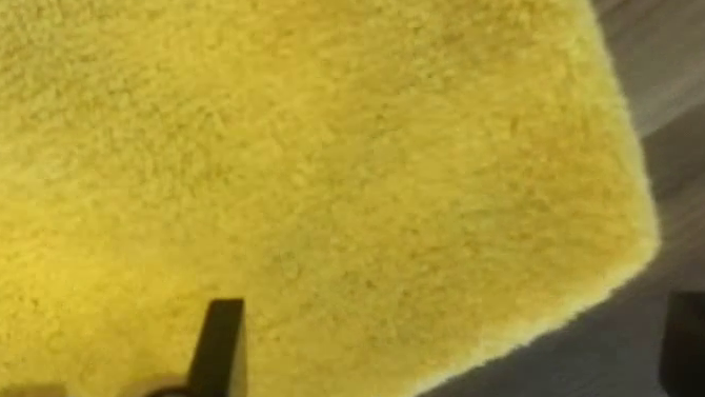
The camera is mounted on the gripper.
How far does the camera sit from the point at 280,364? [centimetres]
20.4 centimetres
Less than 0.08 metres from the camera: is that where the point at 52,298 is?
no
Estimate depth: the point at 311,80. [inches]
6.9 inches
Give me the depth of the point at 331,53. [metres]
0.173 metres
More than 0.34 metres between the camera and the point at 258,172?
no
